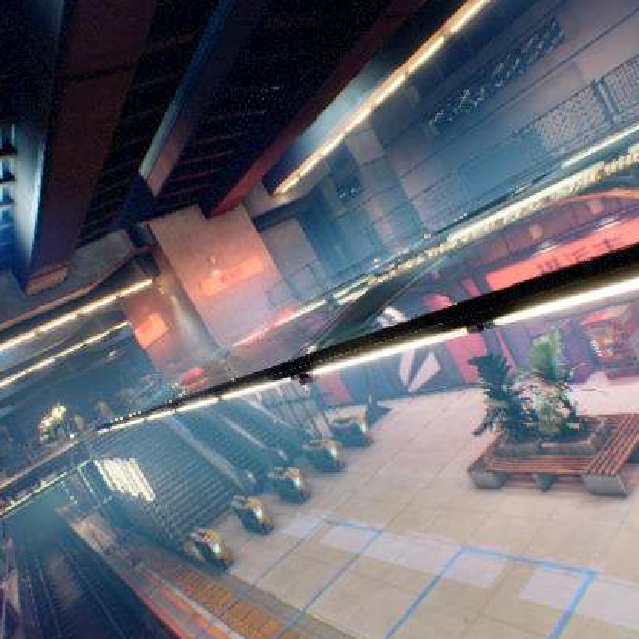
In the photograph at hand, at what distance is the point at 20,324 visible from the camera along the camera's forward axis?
24439 mm

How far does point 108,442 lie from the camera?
86.7ft

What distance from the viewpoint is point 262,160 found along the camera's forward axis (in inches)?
977

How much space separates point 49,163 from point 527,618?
51.9 feet

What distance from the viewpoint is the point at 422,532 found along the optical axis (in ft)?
43.3

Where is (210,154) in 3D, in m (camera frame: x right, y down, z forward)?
(-5.52, -8.13, 24.67)

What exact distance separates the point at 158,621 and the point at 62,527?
1383 inches

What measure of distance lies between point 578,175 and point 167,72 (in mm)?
14534

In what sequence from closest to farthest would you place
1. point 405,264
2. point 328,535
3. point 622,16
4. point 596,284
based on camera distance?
1. point 596,284
2. point 405,264
3. point 328,535
4. point 622,16

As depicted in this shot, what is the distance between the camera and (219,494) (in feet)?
75.5

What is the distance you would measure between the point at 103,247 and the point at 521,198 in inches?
982

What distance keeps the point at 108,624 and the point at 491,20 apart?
42.9 m

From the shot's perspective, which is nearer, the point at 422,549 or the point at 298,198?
the point at 422,549

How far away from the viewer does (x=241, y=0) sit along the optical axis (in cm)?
1641

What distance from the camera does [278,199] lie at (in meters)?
34.0

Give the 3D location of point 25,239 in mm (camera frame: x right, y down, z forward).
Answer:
(-11764, -3137, 18799)

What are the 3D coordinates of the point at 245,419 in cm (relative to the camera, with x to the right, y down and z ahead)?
(-438, 588, 2794)

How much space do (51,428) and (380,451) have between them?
19.1 m

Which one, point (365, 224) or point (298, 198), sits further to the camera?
point (365, 224)

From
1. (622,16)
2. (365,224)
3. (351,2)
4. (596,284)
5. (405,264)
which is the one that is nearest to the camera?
(596,284)

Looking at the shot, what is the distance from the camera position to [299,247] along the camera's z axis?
3730cm

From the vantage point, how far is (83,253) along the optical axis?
84.7ft

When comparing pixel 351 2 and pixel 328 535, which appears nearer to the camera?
pixel 328 535
